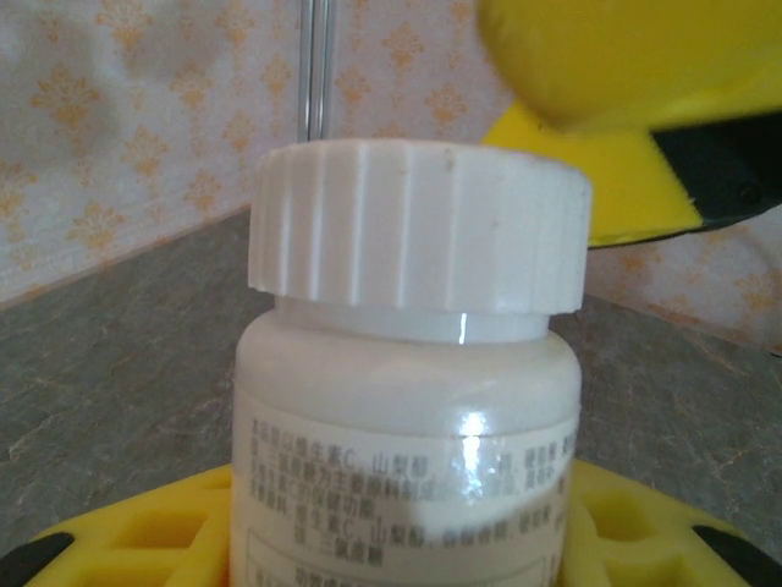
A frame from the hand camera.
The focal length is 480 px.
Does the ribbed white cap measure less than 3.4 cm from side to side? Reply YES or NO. YES
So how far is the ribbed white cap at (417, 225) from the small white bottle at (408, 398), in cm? 1.5 cm
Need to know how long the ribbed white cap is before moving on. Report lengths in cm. 3.6 cm
